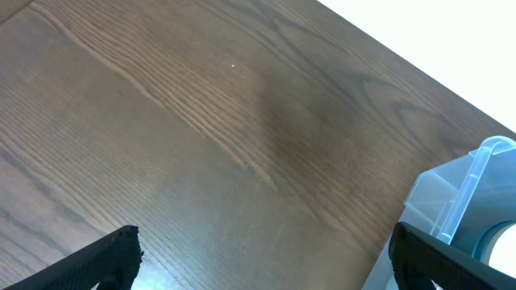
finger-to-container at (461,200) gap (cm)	29.8
